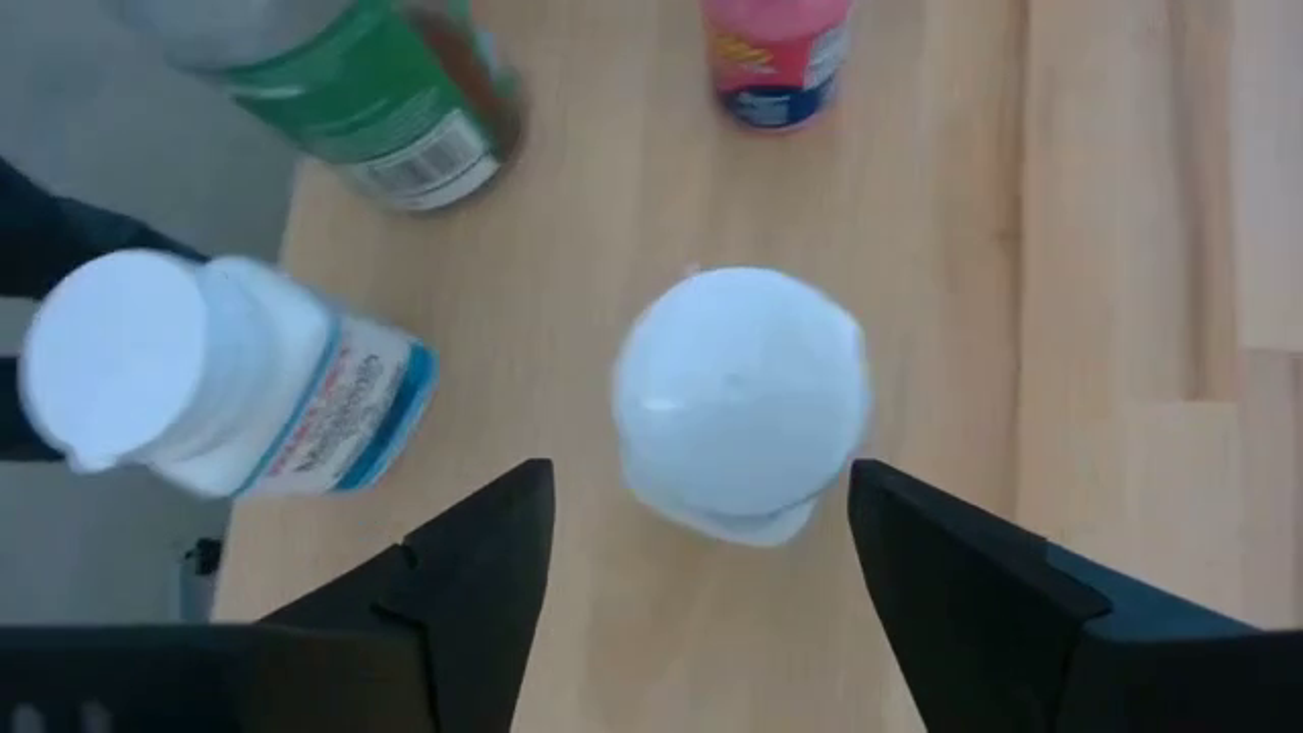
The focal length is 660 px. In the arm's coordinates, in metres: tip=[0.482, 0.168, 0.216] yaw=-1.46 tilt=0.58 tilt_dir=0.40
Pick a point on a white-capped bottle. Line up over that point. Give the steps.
White-capped bottle: pixel (742, 400)
Going straight down, the gripper lands at: (710, 483)
Error right in the picture ≈ 0.006 m
Error up in the picture ≈ 0.011 m
Picture right, in the arm's axes = (cos(yaw), sin(yaw)) = (cos(-1.46), sin(-1.46)) = (0.111, -0.994)
Picture up, in the arm's axes = (-sin(yaw), cos(yaw)) = (0.994, 0.111)
Move = error right × picture right + error up × picture up = 0.006 × (0.111, -0.994) + 0.011 × (0.994, 0.111) = (0.012, -0.005) m
Goal = tip + move = (0.482, 0.168) + (0.012, -0.005) = (0.494, 0.163) m
Distance to move = √(0.012² + (-0.005)²) = 0.013 m
Lined up before the move (within 0.02 m)? 0.013 < 0.02, so yes
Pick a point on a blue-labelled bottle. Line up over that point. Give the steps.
Blue-labelled bottle: pixel (214, 404)
Going straight down, the gripper lands at: (710, 483)
Error right in the picture ≈ -0.093 m
Error up in the picture ≈ 0.014 m
Picture right, in the arm's axes = (cos(yaw), sin(yaw)) = (cos(-1.46), sin(-1.46)) = (0.111, -0.994)
Picture up, in the arm's axes = (-sin(yaw), cos(yaw)) = (0.994, 0.111)
Move = error right × picture right + error up × picture up = -0.093 × (0.111, -0.994) + 0.014 × (0.994, 0.111) = (0.004, 0.094) m
Goal = tip + move = (0.482, 0.168) + (0.004, 0.094) = (0.486, 0.262) m
Distance to move = √(0.004² + 0.094²) = 0.094 m
Lined up before the move (within 0.02 m)? 0.094 ≥ 0.02, so no
